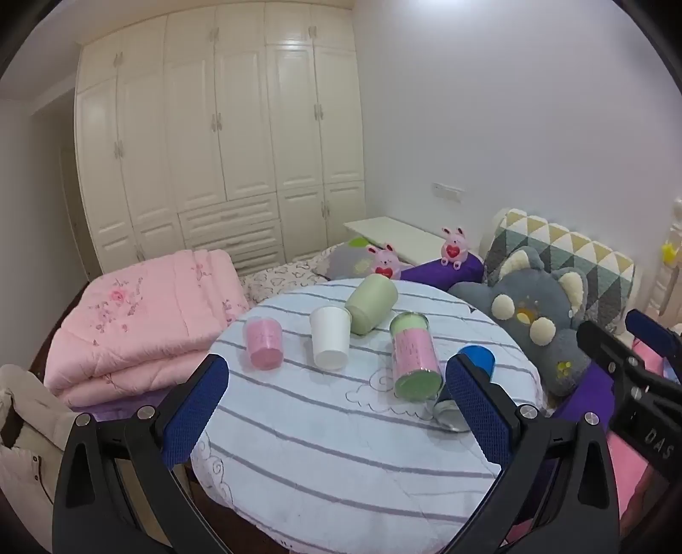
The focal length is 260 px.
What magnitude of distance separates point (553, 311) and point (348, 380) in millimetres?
736

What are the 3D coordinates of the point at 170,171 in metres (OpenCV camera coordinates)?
(-1.199, -0.793, 1.515)

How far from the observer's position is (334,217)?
2.240 m

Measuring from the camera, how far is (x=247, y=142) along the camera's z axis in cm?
168.1

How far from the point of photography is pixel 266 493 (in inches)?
8.36

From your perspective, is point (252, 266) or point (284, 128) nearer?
point (284, 128)

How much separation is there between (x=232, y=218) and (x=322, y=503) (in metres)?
1.977

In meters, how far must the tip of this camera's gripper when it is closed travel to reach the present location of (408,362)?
0.223

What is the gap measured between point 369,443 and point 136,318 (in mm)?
944

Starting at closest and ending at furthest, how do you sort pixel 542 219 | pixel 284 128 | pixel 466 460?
pixel 466 460 → pixel 542 219 → pixel 284 128

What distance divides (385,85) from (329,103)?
49.3 centimetres

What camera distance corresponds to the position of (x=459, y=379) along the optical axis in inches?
3.69

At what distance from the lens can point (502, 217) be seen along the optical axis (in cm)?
97.3

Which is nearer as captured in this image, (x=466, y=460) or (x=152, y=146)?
(x=466, y=460)

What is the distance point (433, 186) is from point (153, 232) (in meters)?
2.019

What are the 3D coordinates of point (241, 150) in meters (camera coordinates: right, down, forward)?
(-0.692, -0.962, 1.690)

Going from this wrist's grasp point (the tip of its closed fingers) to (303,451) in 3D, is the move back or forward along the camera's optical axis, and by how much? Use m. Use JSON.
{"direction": "forward", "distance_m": 0.136}

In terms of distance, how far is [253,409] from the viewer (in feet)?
1.068

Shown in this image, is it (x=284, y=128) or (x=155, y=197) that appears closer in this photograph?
(x=155, y=197)

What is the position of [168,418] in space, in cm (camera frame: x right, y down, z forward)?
(-5.2, 4.3, 6.2)

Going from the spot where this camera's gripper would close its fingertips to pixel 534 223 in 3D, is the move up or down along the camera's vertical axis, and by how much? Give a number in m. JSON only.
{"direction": "up", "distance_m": 0.274}

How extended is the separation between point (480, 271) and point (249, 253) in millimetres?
1680

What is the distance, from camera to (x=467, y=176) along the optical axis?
123.4cm

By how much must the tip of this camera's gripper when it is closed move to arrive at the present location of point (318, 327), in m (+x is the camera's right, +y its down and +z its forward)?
(-0.026, 0.039, 0.277)

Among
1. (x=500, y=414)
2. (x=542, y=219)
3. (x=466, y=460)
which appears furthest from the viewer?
(x=542, y=219)

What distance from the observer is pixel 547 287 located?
26.31 inches

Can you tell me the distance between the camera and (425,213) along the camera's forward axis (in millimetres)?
1648
